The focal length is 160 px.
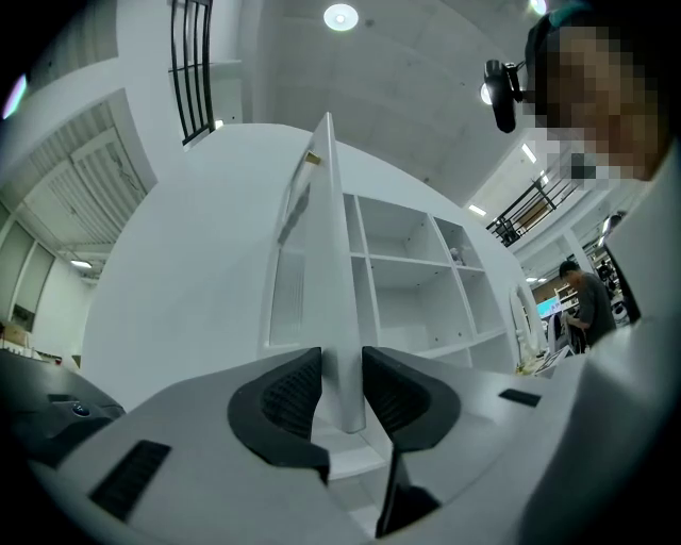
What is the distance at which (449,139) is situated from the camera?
3408 mm

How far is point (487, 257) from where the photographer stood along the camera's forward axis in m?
1.253

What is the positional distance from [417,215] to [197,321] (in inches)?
43.57

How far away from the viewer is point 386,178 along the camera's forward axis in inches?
54.01

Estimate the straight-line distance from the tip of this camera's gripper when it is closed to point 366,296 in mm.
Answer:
382

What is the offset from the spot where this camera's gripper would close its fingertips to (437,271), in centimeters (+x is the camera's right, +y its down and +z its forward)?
(42.3, -5.2, 53.7)

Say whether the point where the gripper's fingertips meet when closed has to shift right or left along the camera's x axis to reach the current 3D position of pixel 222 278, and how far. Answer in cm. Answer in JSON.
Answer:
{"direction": "left", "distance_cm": 50.0}

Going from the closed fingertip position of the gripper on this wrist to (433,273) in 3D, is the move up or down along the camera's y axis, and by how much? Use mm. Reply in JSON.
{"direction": "up", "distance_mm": 47}

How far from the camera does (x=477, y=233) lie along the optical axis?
4.629ft

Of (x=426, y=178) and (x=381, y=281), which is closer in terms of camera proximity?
(x=381, y=281)

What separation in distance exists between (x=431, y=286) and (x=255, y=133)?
2201 millimetres

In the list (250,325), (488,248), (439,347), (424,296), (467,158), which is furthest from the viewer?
(467,158)

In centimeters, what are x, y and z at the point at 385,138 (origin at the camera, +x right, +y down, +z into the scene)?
(129.6, -381.9, 374.2)

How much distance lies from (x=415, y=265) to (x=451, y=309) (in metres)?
0.260

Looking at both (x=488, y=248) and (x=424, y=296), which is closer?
(x=424, y=296)

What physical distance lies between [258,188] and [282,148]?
2.314 feet

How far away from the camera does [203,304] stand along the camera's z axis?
513 mm

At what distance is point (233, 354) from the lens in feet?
1.536

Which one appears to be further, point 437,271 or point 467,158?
point 467,158

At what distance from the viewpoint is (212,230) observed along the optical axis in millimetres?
671

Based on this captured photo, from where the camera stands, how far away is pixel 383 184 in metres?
1.286

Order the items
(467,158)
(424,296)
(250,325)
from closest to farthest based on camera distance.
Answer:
(250,325)
(424,296)
(467,158)

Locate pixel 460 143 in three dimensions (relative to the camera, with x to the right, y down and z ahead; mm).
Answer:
(3639, -3917, 3405)

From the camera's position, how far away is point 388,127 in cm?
347.5

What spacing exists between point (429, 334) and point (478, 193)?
5.941 meters

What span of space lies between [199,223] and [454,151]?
6.329 m

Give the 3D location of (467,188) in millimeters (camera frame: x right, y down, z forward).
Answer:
(3912, -2552, 3852)
